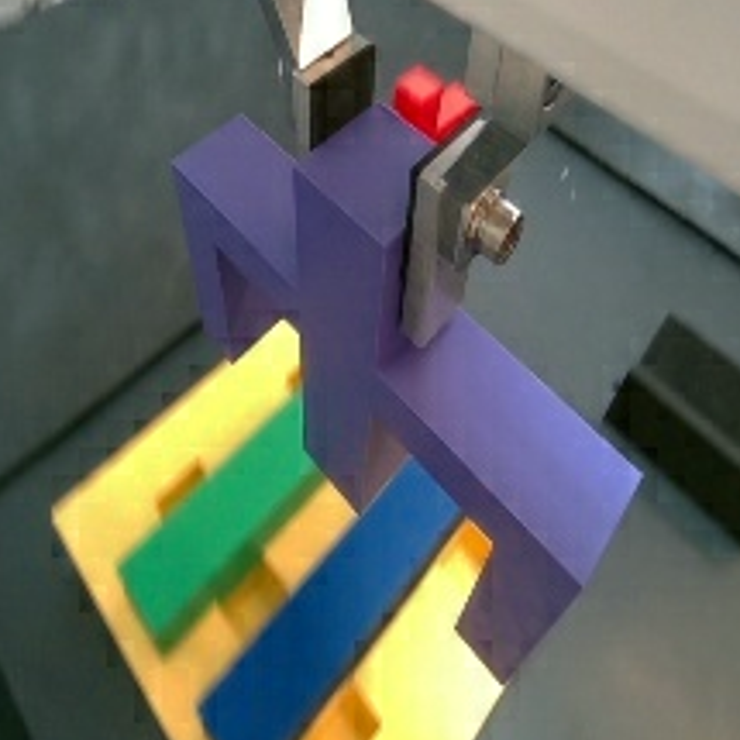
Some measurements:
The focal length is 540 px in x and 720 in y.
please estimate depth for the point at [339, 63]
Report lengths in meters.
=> I'd estimate 0.128 meters.
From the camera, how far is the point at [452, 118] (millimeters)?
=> I'd say 516 millimeters.
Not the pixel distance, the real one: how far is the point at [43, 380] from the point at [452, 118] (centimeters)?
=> 39.2 centimeters or so.
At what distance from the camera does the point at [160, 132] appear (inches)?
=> 16.7 inches from the camera.
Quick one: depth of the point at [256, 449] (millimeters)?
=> Roughly 312 millimeters.
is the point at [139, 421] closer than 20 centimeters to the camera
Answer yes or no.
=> No.
